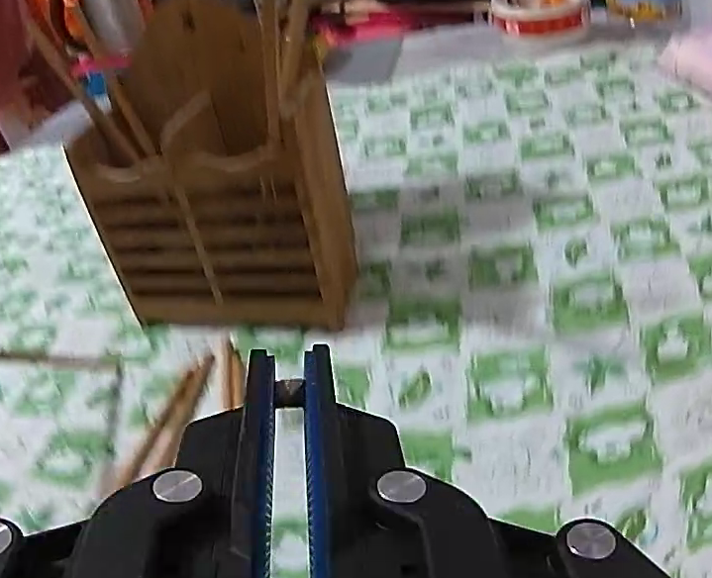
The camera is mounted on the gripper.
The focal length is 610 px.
Q: depth of pixel 678,242
Report lengths in cm.
A: 34.9
Q: Quick one: depth of pixel 351,313 in cm?
A: 36.9
Q: What's the extra depth of pixel 448,259 beyond pixel 92,430 in cm?
A: 6.1
Q: Is pixel 641,209 less than 66 cm from the camera? Answer yes or no.
A: yes
